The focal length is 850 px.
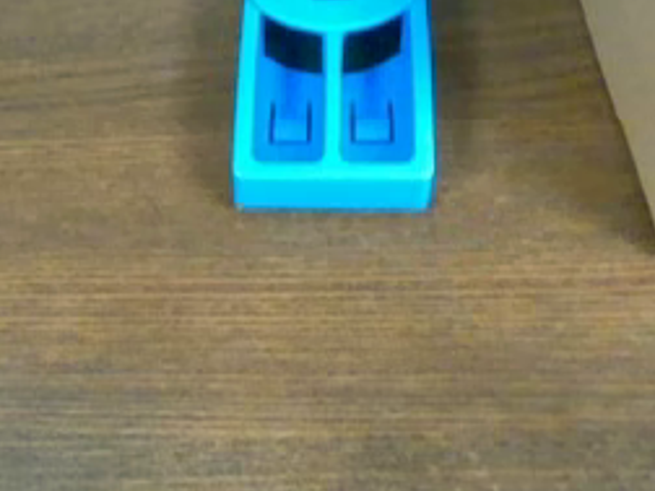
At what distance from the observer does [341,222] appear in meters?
0.239

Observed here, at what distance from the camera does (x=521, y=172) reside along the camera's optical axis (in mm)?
249

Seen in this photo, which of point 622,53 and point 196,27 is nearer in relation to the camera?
point 622,53

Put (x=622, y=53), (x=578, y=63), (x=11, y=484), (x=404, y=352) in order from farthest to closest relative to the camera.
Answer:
(x=578, y=63) > (x=622, y=53) > (x=404, y=352) > (x=11, y=484)

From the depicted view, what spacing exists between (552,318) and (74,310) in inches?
4.86

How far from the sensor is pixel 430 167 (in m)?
0.228

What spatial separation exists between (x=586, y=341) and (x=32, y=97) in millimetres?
177

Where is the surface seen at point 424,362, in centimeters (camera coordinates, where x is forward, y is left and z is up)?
(21.7, -2.3, -2.9)

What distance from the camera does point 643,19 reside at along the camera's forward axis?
0.769ft

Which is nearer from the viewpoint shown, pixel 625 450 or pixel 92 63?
pixel 625 450

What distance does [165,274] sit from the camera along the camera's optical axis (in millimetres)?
229

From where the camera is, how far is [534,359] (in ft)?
0.717

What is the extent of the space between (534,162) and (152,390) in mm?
124

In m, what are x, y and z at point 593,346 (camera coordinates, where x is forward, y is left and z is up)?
(0.221, -0.063, -0.025)

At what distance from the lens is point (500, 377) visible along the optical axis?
8.49 inches

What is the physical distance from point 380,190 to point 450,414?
2.38 inches

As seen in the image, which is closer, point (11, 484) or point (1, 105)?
point (11, 484)

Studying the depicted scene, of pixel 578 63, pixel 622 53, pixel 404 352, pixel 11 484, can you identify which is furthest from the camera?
pixel 578 63

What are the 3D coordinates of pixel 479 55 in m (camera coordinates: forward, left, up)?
(0.272, -0.045, 0.058)

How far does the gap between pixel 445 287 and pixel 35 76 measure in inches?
5.79

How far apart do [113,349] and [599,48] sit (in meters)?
0.167

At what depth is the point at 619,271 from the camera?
0.232 m

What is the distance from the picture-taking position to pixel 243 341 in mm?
218
